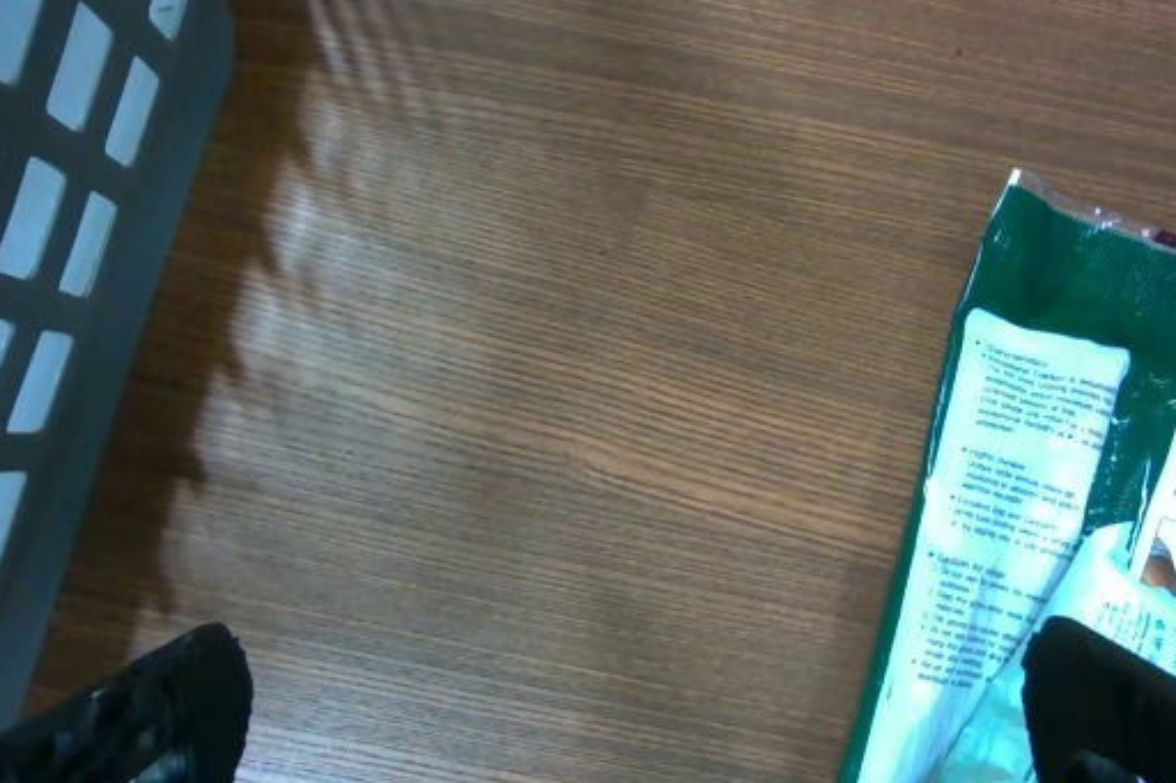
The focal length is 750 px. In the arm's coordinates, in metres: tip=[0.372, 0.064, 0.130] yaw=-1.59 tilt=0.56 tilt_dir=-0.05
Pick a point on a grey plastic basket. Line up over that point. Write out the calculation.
Grey plastic basket: pixel (63, 76)
Where the gripper would land: (629, 553)
Offset right in the picture ≈ -0.127 m
Offset up in the picture ≈ 0.113 m
Picture right, in the arm's axes = (cos(yaw), sin(yaw)) = (cos(-1.59), sin(-1.59)) = (-0.019, -1.000)
Picture up, in the arm's axes = (-sin(yaw), cos(yaw)) = (1.000, -0.019)
Move = offset right × picture right + offset up × picture up = -0.127 × (-0.019, -1.000) + 0.113 × (1.000, -0.019) = (0.115, 0.125) m
New position = tip + move = (0.372, 0.064) + (0.115, 0.125) = (0.487, 0.189) m
Distance to move = √(0.115² + 0.125²) = 0.170 m
Lined up to begin with (within 0.02 m)? 0.170 ≥ 0.02, so no
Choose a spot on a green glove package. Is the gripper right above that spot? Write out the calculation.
Green glove package: pixel (1149, 414)
Where the gripper would land: (629, 553)
Offset right in the picture ≈ 0.162 m
Offset up in the picture ≈ 0.044 m
Picture right, in the arm's axes = (cos(yaw), sin(yaw)) = (cos(-1.59), sin(-1.59)) = (-0.019, -1.000)
Picture up, in the arm's axes = (-sin(yaw), cos(yaw)) = (1.000, -0.019)
Move = offset right × picture right + offset up × picture up = 0.162 × (-0.019, -1.000) + 0.044 × (1.000, -0.019) = (0.041, -0.163) m
New position = tip + move = (0.372, 0.064) + (0.041, -0.163) = (0.413, -0.099) m
Distance to move = √(0.041² + (-0.163)²) = 0.168 m
Lined up (within 0.02 m)? 0.168 ≥ 0.02, so no
